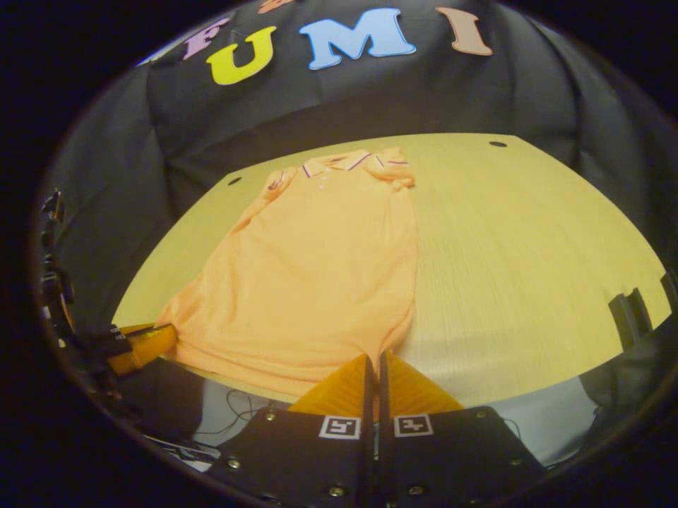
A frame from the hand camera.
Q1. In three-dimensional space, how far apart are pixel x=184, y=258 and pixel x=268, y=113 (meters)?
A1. around 0.625 m

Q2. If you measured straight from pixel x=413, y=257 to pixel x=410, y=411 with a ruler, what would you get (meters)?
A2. around 0.195 m

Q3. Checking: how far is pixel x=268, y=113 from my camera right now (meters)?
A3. around 0.635 m

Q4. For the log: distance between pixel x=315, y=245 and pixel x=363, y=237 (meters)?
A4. around 0.065 m

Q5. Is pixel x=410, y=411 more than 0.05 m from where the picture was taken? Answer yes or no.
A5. yes

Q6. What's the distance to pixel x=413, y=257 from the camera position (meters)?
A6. around 0.243 m

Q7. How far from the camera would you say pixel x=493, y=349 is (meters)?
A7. around 0.139 m

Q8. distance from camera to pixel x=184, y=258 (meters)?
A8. around 0.396 m

